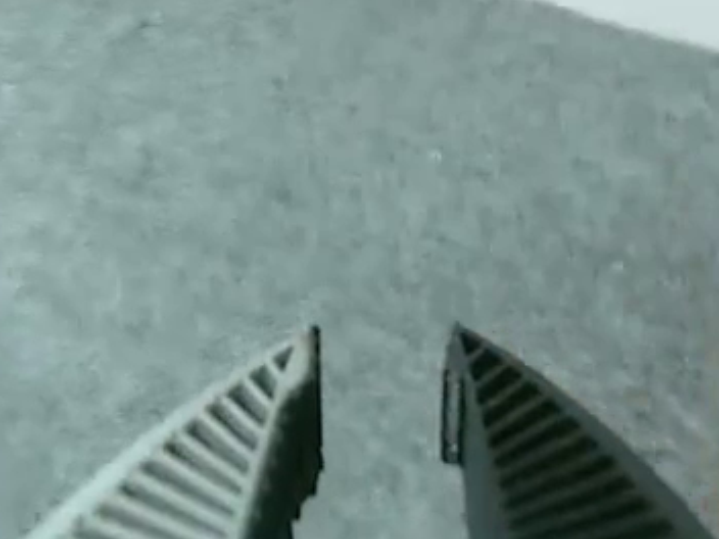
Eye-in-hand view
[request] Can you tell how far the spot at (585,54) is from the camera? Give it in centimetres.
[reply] 43 centimetres.
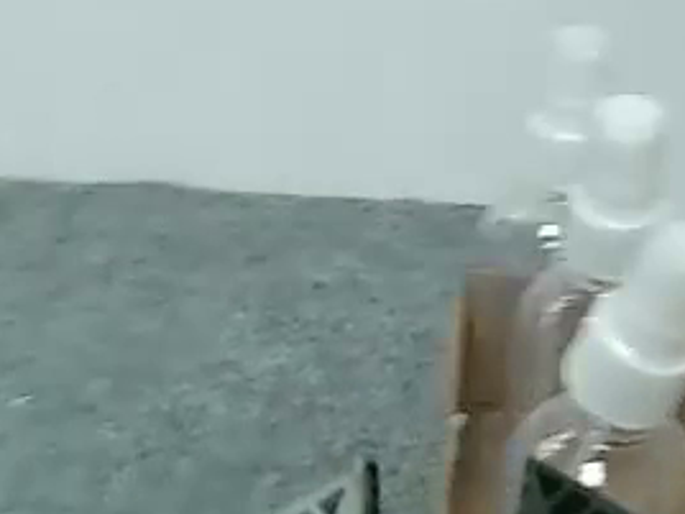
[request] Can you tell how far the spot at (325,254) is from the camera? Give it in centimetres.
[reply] 45 centimetres.
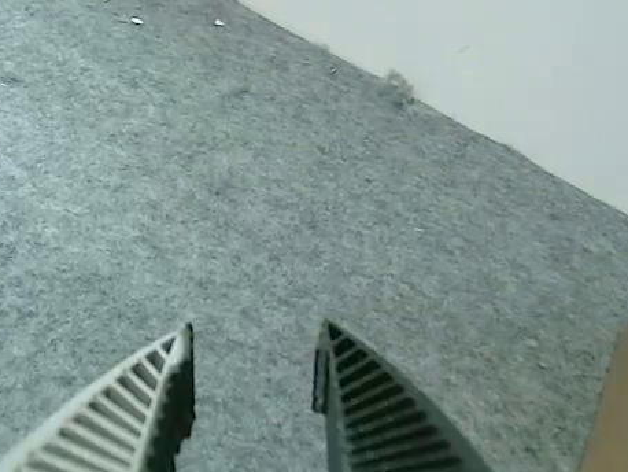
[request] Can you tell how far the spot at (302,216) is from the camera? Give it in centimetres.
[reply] 35 centimetres.
